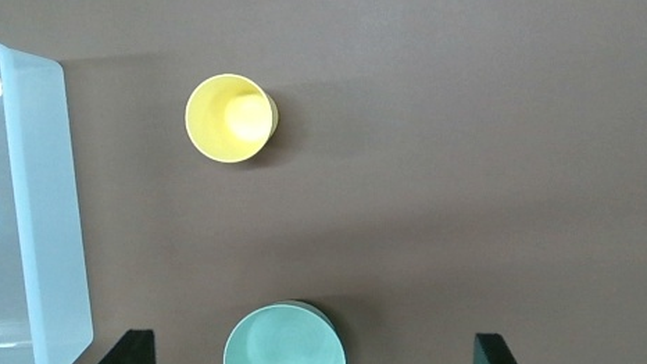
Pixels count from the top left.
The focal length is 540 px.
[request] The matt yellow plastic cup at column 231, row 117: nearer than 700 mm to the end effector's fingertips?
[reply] Yep.
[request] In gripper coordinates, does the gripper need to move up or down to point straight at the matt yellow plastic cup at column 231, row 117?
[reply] Up.
